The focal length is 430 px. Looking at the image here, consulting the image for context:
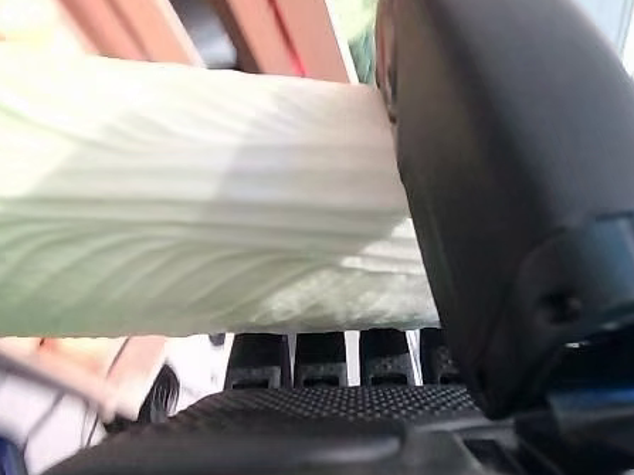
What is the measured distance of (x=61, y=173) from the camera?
0.111 m

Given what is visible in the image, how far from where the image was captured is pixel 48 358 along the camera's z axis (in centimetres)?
42.3

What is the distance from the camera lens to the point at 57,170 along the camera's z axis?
4.36 inches

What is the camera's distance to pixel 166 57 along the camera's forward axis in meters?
0.540

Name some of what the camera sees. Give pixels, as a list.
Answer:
- cabbage (158, 206)

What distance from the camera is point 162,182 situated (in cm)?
11.0
